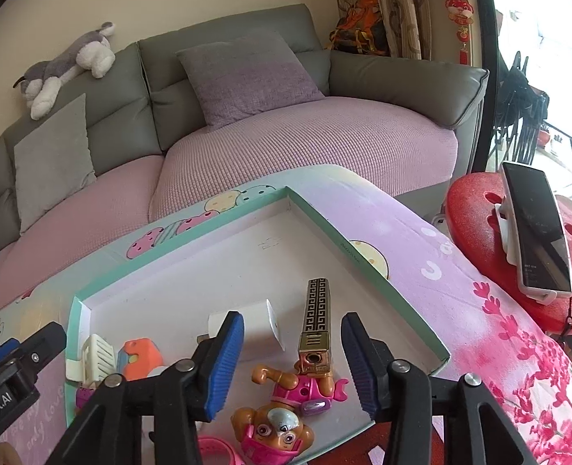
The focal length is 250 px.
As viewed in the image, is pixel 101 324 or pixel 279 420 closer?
pixel 279 420

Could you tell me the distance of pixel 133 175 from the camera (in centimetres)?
62.0

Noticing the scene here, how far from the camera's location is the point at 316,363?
117 mm

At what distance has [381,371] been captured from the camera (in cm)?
7.0

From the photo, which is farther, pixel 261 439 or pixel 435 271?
pixel 435 271

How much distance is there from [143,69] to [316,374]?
116.3cm

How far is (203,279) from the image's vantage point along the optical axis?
9.23 inches

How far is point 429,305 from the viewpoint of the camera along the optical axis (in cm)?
16.8

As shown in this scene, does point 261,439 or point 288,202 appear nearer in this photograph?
point 261,439

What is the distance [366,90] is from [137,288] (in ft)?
2.944

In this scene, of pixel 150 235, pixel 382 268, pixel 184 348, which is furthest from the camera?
pixel 150 235

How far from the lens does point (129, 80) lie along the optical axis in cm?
73.0

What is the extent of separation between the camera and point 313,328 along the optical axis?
5.30 inches

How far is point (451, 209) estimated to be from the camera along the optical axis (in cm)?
26.6

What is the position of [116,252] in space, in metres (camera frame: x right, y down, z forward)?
(-0.250, 0.024, 0.312)

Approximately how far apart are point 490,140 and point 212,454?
1.395 m

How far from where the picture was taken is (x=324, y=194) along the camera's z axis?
1.023 feet

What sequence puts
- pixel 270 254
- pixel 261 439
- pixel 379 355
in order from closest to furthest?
pixel 379 355, pixel 261 439, pixel 270 254

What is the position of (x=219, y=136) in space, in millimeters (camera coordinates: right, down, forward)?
(-175, -255, 616)

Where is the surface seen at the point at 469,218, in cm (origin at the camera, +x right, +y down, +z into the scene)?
(22.2, -2.2, 24.7)

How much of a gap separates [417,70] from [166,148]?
0.913 metres

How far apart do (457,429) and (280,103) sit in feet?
2.764

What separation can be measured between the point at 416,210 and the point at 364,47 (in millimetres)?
855
